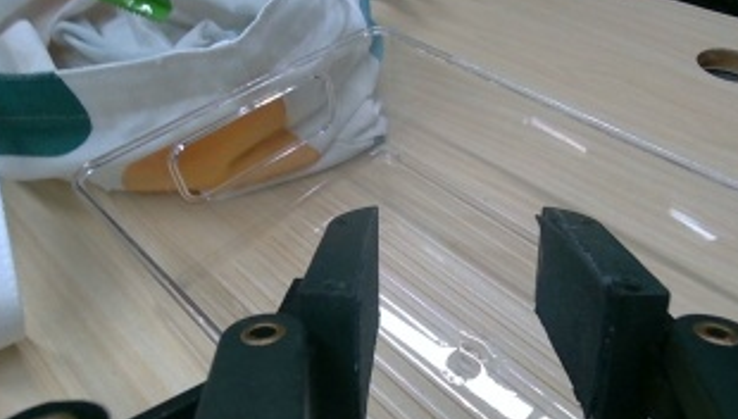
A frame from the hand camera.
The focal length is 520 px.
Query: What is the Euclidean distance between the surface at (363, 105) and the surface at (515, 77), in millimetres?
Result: Best guess: 130 millimetres.
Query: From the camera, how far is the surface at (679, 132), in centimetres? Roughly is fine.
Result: Roughly 31 centimetres.
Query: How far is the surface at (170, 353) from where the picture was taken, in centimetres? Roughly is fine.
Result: About 23 centimetres.
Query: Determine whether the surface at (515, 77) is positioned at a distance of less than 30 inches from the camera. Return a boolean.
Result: true
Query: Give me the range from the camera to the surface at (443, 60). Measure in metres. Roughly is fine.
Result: 0.38 metres, roughly.
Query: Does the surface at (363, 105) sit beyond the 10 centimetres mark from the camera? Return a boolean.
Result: true
